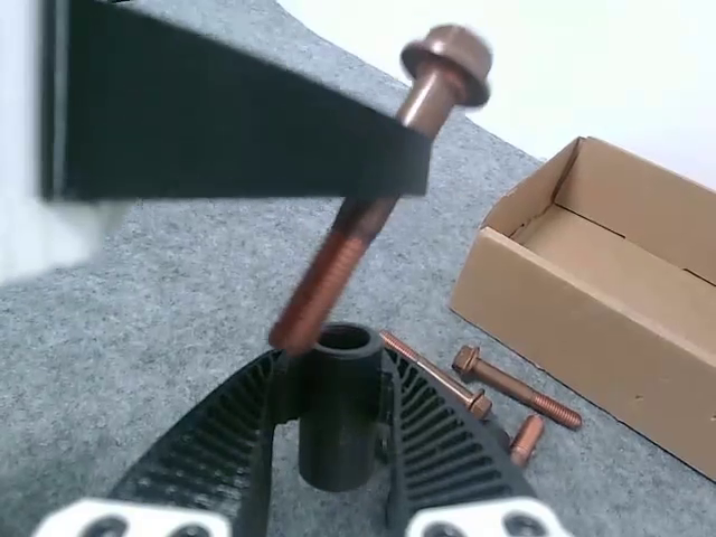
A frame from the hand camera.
depth to the sleeve seen at (336,420) = 0.116 metres
the point at (437,255) depth value = 0.370 metres
nearest pick (the point at (71,107), the point at (298,248)) = the point at (71,107)
the sleeve seen at (336,420) to the point at (71,107) straight line = 0.083 metres
lens-to-point at (638,414) distance = 0.277 metres
